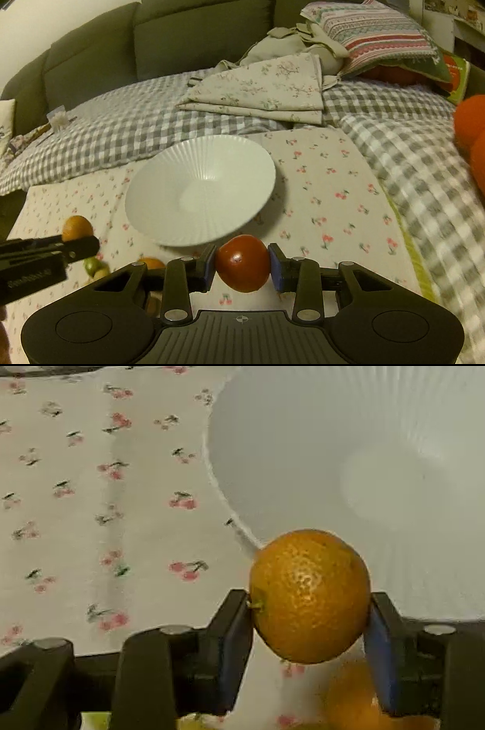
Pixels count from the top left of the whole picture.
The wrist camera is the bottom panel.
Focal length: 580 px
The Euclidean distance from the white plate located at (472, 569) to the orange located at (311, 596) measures 15cm.
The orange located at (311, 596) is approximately 3cm in width.
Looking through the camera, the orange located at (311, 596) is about 14cm away.
